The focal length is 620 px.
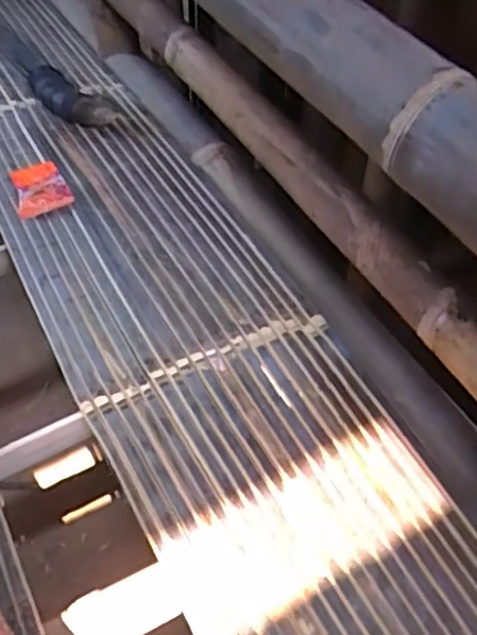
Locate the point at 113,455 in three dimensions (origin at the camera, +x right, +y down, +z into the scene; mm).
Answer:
(-96, 106, 476)

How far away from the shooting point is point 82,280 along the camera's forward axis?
1.961ft

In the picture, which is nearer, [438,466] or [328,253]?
[438,466]

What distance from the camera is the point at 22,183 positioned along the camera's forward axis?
2.242 feet

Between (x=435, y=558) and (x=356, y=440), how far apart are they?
103mm

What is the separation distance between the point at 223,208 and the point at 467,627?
448 mm

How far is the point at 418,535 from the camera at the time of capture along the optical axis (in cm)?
42.4

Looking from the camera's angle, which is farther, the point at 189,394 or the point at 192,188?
the point at 192,188

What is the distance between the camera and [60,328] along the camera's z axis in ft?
1.835

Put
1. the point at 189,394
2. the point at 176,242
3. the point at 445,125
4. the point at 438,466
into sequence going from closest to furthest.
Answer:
1. the point at 445,125
2. the point at 438,466
3. the point at 189,394
4. the point at 176,242

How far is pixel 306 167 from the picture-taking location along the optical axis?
1.724 feet

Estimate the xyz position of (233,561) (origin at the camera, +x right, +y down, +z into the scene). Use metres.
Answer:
(-0.004, 0.171, 0.422)

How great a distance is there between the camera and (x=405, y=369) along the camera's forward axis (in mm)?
523

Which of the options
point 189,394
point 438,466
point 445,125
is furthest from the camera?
point 189,394

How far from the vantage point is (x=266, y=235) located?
634 mm

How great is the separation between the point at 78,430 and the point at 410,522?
0.895 ft

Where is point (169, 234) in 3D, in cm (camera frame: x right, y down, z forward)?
(-6.9, -8.3, 64.3)

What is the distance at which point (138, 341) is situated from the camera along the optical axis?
1.792 ft

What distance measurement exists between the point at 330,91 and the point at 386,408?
0.236m

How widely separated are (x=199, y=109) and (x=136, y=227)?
0.640ft

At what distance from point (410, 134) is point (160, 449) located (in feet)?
0.934

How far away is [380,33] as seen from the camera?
384 mm

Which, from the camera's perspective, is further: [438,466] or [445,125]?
[438,466]
